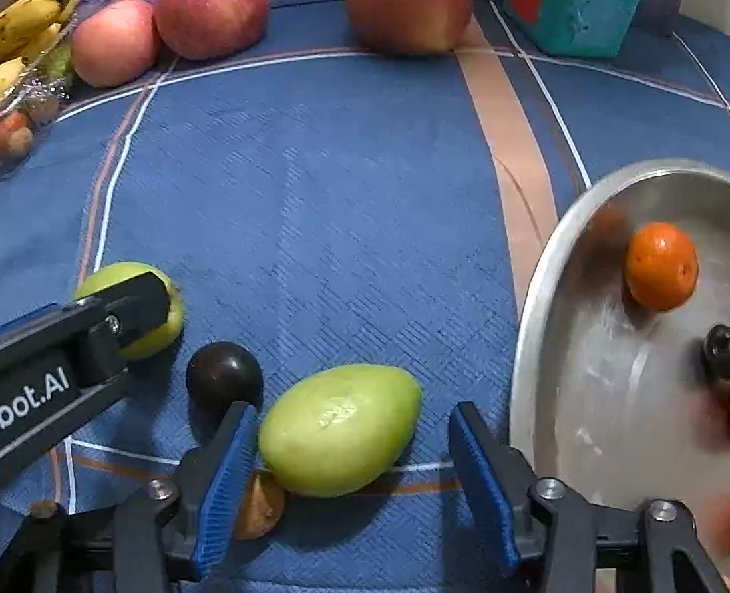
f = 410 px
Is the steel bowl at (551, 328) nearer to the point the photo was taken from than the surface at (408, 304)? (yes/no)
Yes

